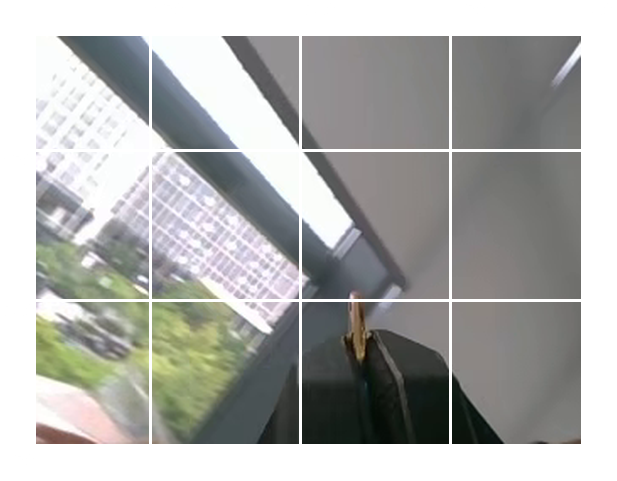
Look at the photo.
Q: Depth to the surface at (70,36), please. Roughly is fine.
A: 90 centimeters.
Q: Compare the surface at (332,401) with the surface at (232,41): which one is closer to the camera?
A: The surface at (332,401).
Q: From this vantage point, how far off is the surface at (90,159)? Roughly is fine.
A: 109 centimeters.
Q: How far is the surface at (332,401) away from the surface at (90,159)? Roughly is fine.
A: 109 centimeters.
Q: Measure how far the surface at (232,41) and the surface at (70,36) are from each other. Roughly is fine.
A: 21 centimeters.
